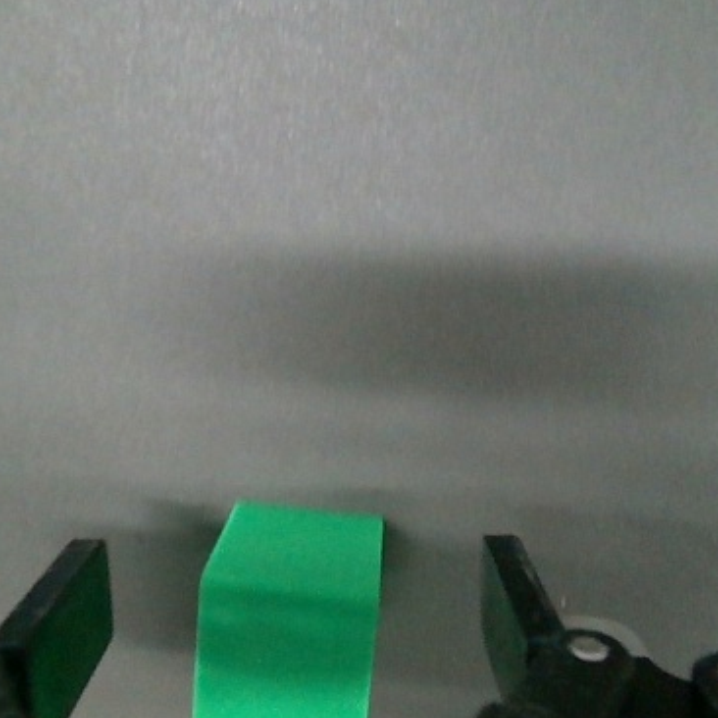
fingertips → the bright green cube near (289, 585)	1 inch
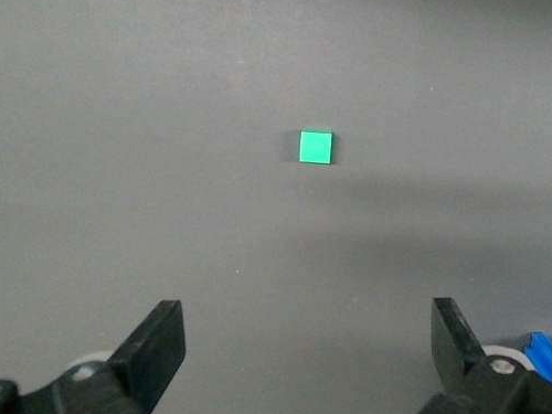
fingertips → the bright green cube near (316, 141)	14 inches
